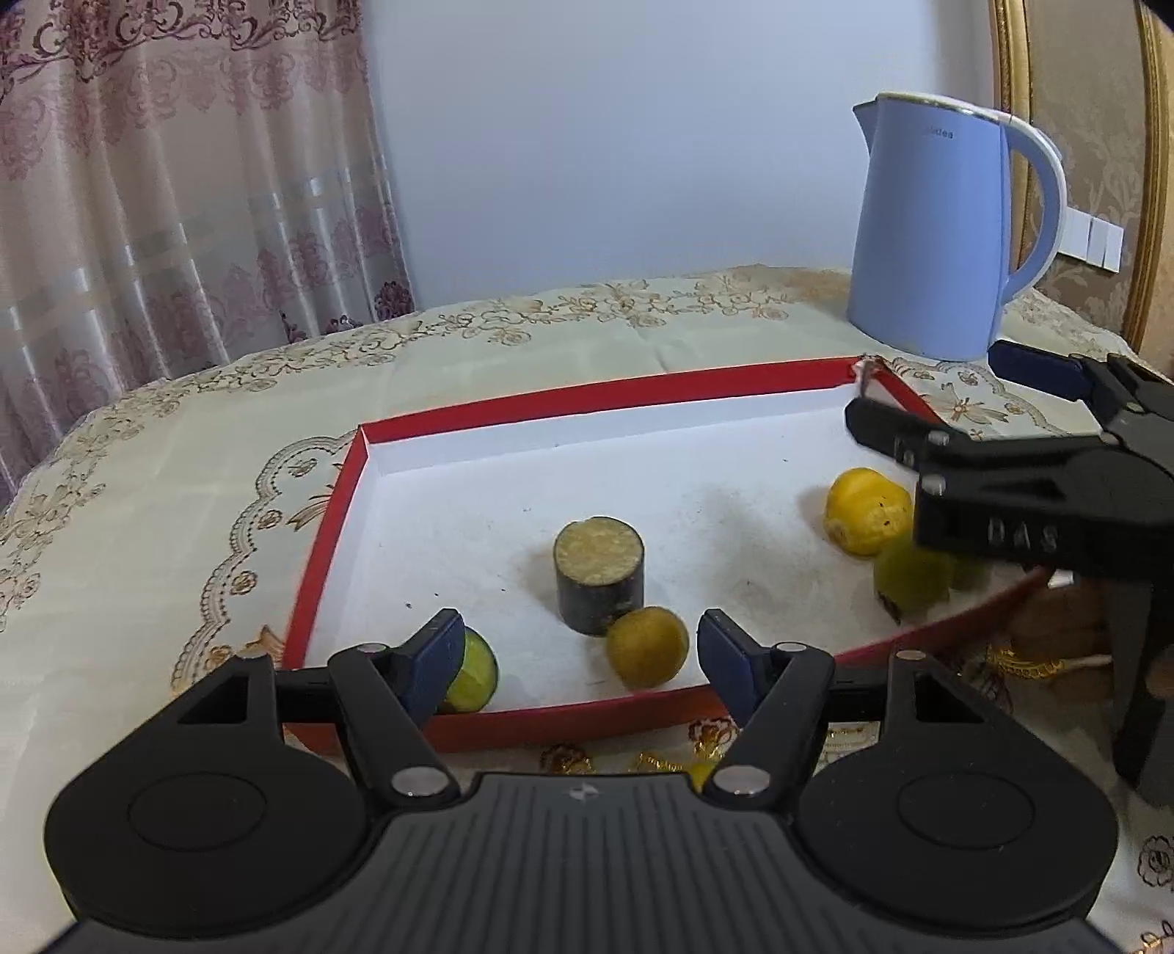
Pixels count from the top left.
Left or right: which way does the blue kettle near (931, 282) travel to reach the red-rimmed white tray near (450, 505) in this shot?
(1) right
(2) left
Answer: 2
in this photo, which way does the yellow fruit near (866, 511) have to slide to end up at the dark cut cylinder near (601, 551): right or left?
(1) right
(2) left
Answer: 2
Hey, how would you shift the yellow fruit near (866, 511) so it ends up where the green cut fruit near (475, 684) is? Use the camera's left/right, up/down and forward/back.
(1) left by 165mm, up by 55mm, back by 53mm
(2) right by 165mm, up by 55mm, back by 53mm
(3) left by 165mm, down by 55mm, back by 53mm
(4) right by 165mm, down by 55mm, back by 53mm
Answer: 3
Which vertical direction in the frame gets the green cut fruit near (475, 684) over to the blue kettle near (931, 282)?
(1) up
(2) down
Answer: 1
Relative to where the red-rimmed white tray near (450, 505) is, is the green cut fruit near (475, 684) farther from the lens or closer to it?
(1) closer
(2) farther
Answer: 1
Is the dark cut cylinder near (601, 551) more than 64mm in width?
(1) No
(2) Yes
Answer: 1
